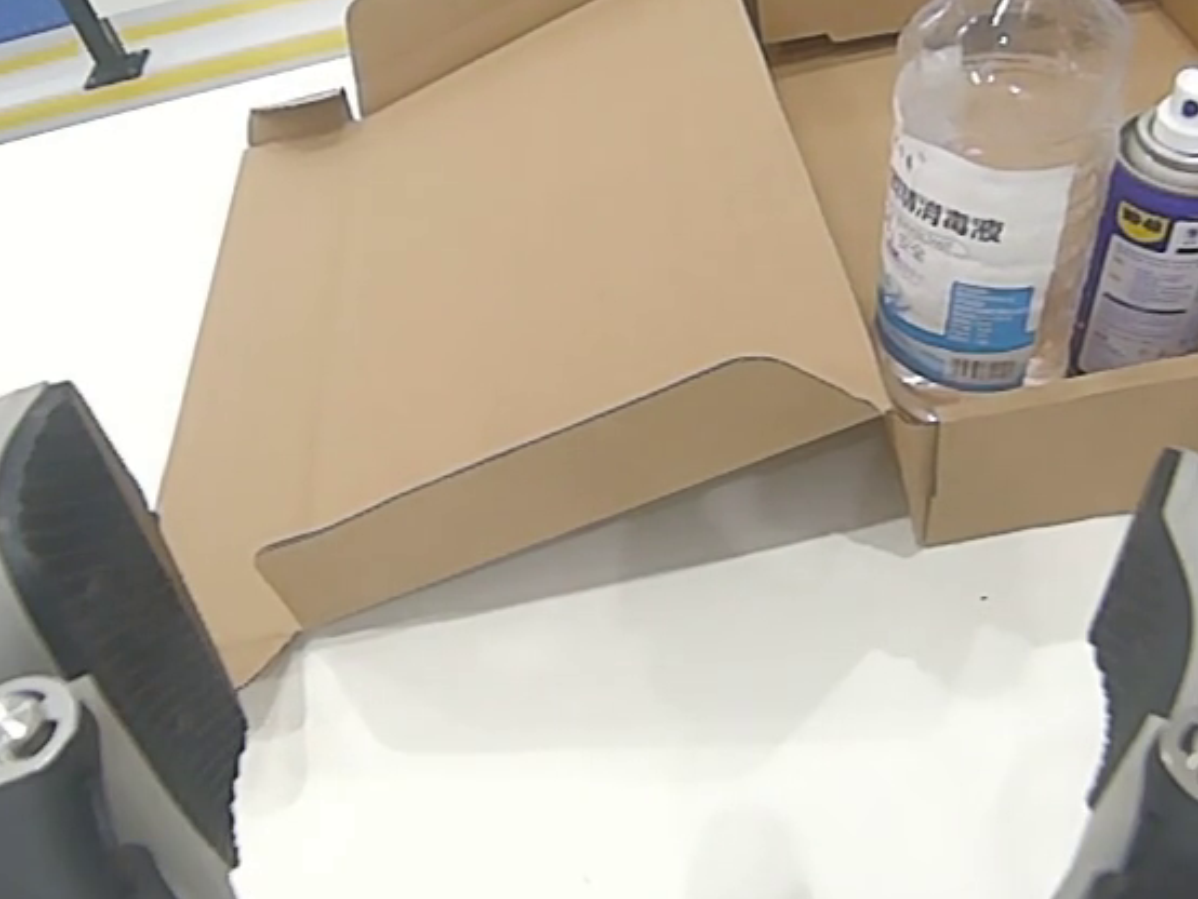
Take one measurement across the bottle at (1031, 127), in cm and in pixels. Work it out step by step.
Actual size ≈ 5.9 cm
Edges: (894, 114), (1113, 135)
Apparent size = √((1113 - 894)² + (135 - 114)²) = 220 px
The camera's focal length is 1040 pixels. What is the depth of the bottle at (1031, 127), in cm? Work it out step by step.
Depth = focal length · actual size / apparent size = 1040 · 5.9 / 220 = 27.9 cm
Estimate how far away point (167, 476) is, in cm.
39.8
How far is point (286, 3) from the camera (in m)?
2.437
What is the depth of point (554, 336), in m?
0.373
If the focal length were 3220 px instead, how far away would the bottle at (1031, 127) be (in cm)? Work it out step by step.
Depth = focal length · actual size / apparent size = 3220 · 5.9 / 220 = 86.4 cm
